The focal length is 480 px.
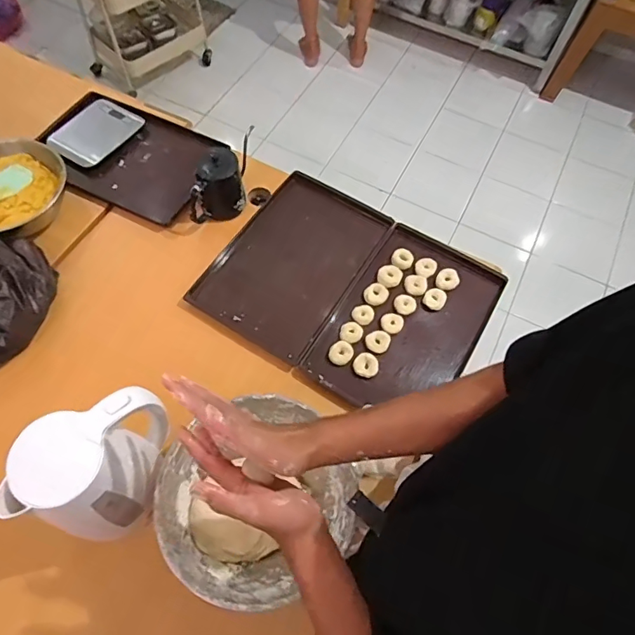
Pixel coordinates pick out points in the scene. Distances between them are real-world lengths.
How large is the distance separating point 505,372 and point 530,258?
155.5 cm

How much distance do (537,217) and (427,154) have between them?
52.3 cm

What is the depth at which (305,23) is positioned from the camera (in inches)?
85.55

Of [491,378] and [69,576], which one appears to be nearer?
[491,378]

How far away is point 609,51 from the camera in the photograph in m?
2.254

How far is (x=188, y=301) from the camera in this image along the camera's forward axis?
84.6cm

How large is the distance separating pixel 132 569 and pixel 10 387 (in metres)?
0.350

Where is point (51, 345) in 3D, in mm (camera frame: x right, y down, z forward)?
(-456, 47, 824)

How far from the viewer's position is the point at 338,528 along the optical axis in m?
0.660

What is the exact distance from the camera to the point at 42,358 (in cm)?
81.2

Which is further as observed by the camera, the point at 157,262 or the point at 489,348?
the point at 489,348

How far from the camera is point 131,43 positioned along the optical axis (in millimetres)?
1818

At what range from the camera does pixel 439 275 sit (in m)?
0.908

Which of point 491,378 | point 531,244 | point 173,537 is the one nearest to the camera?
point 491,378

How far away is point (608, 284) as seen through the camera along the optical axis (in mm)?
1825

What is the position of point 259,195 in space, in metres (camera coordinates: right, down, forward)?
(-0.121, -0.254, 1.005)

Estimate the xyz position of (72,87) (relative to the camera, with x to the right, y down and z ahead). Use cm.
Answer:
(-53.6, -50.2, 105.0)

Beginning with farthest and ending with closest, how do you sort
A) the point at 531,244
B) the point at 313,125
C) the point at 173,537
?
the point at 313,125 > the point at 531,244 > the point at 173,537

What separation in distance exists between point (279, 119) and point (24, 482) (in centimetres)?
188.6

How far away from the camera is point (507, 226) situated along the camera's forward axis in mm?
1910

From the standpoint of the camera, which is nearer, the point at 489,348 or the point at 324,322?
the point at 324,322

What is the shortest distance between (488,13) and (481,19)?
4.0cm

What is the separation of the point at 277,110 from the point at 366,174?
50.4 centimetres
